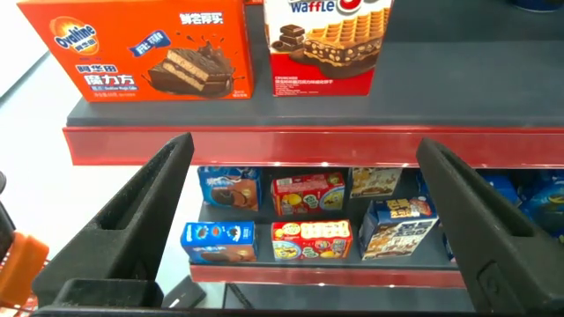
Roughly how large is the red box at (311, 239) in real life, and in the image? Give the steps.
True size ≈ 14.0 cm
Opposite edges: (272, 240), (351, 239)
Size in pixels = √((351 - 272)² + (240 - 239)²) = 79 px
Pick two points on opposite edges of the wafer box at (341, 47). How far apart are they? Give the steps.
True size ≈ 9.3 cm
Opposite edges: (269, 47), (381, 47)
Size in pixels = 381 - 269 = 112 px
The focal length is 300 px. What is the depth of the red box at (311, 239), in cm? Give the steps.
Distance from the camera = focal length × true size / size in pixels = 300 × 14.0 / 79 = 53.2 cm
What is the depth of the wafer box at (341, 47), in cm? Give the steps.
Distance from the camera = focal length × true size / size in pixels = 300 × 9.3 / 112 = 24.9 cm
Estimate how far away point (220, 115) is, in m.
0.275
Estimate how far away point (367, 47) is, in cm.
24.5
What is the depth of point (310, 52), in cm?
24.8
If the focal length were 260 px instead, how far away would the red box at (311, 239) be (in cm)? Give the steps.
Distance from the camera = focal length × true size / size in pixels = 260 × 14.0 / 79 = 46.1 cm
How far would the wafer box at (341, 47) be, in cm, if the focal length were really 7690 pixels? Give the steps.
Distance from the camera = focal length × true size / size in pixels = 7690 × 9.3 / 112 = 638.5 cm
